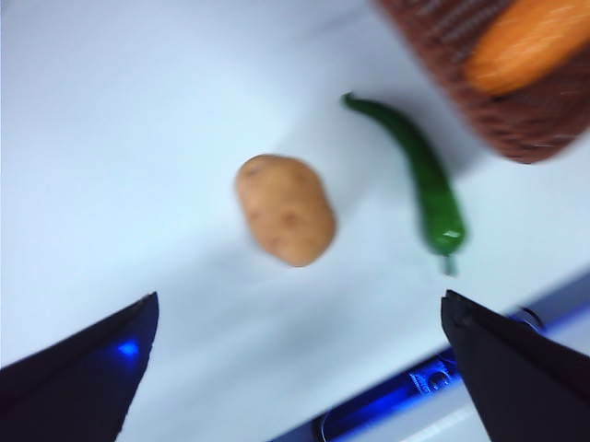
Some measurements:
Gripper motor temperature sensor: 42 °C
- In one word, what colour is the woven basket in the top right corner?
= Brown
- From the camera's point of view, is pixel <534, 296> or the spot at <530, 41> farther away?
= pixel <534, 296>
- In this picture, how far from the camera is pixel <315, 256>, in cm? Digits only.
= 28.5
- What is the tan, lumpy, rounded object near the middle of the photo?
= It is a potato.
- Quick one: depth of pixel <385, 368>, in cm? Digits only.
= 31.0
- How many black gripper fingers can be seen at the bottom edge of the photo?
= Two black gripper fingers can be seen.
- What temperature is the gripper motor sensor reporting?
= 42 °C
